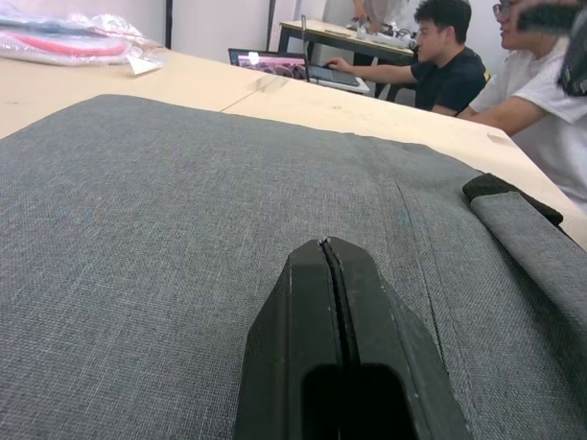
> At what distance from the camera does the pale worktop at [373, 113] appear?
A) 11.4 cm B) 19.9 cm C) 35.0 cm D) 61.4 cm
D
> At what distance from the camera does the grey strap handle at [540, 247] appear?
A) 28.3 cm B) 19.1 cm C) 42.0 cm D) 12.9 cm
D
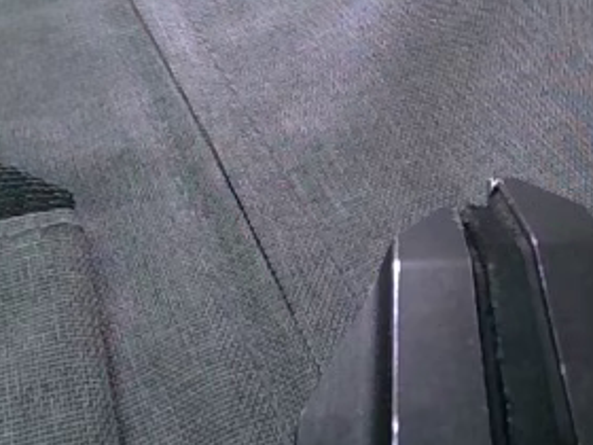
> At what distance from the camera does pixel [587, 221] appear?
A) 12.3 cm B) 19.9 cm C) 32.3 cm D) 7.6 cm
D
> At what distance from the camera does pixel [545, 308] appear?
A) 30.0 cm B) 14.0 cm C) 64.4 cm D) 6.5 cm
D
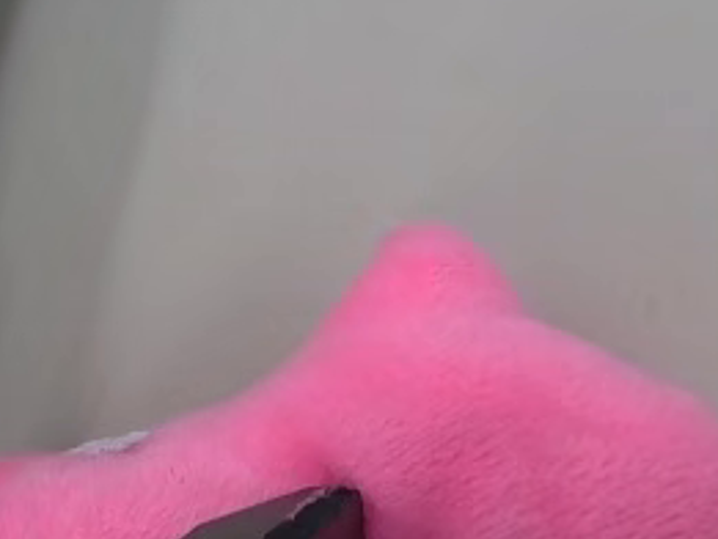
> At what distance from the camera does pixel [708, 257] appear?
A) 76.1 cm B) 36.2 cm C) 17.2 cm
C
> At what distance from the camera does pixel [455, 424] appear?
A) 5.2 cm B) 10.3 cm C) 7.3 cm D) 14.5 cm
B
